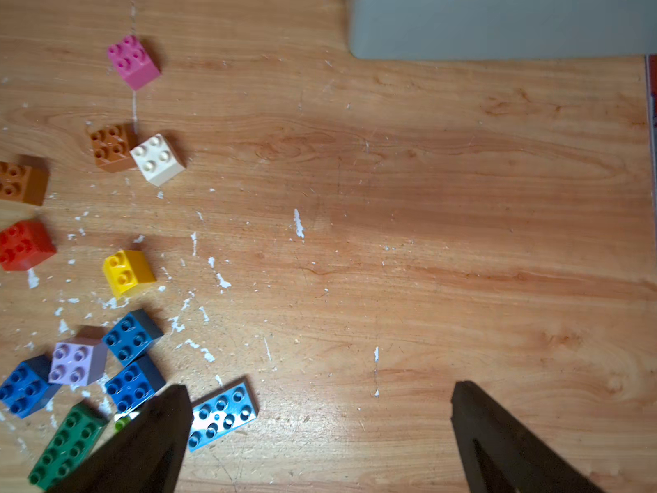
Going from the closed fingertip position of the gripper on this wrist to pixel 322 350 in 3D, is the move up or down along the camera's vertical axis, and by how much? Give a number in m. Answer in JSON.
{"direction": "down", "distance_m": 0.044}

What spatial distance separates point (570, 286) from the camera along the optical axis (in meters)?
0.293

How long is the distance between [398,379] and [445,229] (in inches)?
5.78

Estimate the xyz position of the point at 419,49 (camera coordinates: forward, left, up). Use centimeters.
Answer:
(27.8, -9.2, 18.6)

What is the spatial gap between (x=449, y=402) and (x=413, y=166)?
221mm

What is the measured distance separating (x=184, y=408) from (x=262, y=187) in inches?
8.32

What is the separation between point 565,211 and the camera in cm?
29.9

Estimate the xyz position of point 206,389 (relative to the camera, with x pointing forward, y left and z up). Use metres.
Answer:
(0.258, 0.115, -0.124)

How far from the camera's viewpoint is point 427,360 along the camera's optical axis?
275 mm

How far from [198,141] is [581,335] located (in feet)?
1.408

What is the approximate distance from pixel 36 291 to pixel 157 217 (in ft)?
0.418

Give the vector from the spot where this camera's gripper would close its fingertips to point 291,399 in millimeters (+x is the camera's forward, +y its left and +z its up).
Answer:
(166, 33, -85)

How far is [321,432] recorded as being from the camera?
0.860 ft

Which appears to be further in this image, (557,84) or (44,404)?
(557,84)

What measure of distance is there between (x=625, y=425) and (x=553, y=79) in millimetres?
343

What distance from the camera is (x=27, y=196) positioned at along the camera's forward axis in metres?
0.244

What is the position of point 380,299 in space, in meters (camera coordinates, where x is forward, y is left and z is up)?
(0.276, -0.050, -0.049)

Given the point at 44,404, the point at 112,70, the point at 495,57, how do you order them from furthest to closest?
1. the point at 495,57
2. the point at 112,70
3. the point at 44,404

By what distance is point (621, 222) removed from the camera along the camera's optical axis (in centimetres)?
30.3

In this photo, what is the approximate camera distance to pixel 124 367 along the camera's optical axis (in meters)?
0.255

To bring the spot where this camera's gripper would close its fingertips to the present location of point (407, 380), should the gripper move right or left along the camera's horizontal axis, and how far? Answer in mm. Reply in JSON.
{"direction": "right", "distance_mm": 78}

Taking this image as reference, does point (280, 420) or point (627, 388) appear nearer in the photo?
point (280, 420)

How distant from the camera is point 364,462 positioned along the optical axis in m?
0.263

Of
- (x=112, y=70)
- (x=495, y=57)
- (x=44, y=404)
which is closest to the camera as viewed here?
(x=44, y=404)

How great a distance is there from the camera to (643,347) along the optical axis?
11.56 inches

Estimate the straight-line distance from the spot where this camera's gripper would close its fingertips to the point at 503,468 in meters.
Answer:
0.053

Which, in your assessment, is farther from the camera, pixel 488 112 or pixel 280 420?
pixel 488 112
